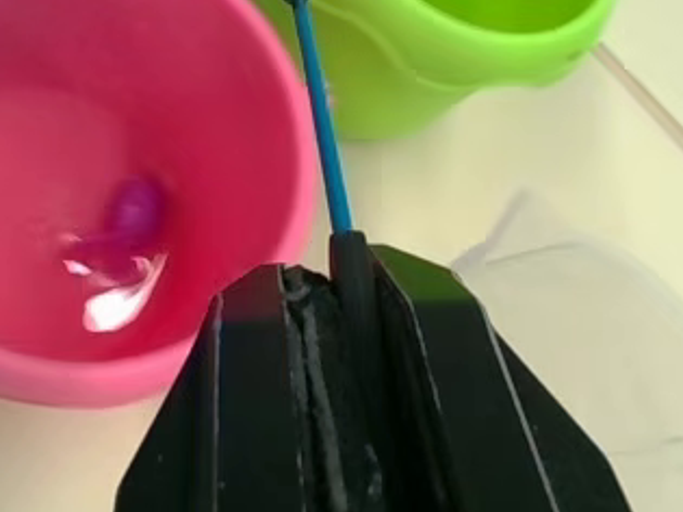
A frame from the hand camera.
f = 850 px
Can you tell if the surface at (454, 139) is closer to the camera than the surface at (642, 85)? Write 1 for yes and 0 for no.
Answer: 1
Can you tell how far the surface at (504, 50) is from the camera? Write numbers in words.
Answer: Twenty-four centimetres.
Would the surface at (243, 389) be farther from the viewpoint than the surface at (671, 50)? Write 1 for yes and 0 for no.
Answer: 0
the depth at the surface at (497, 398)? Write numbers in words.
Answer: Seven centimetres.
Is the surface at (441, 87) less than 57 centimetres out from the lens? Write 1 for yes and 0 for no.
Answer: 1
Now find how far the surface at (454, 139) is from the surface at (671, 50). Write numbers in words.
Answer: Thirteen centimetres.
